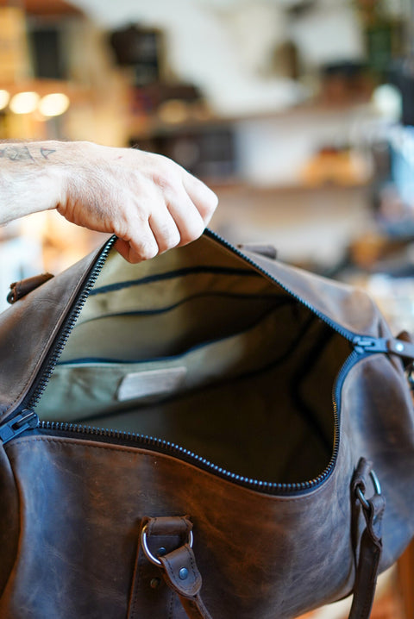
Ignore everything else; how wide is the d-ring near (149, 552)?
Approx. 3.6 centimetres

